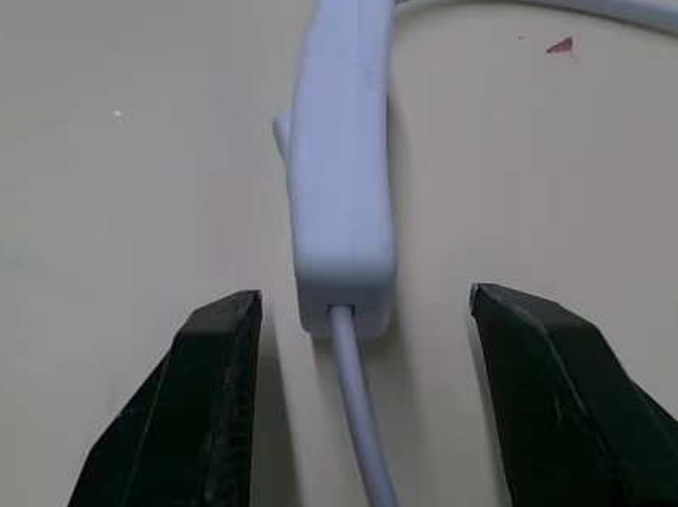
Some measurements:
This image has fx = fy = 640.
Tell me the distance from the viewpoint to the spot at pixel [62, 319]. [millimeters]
108 mm from the camera.

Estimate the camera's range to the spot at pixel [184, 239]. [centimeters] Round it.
Close to 11 cm.

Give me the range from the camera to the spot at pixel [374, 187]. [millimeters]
It's 92 mm away.

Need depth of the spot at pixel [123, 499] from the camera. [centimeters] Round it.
I'd say 6 cm.

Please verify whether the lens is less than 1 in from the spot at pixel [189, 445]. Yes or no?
no

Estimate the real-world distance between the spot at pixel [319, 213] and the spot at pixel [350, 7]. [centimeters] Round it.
I'd say 4 cm.

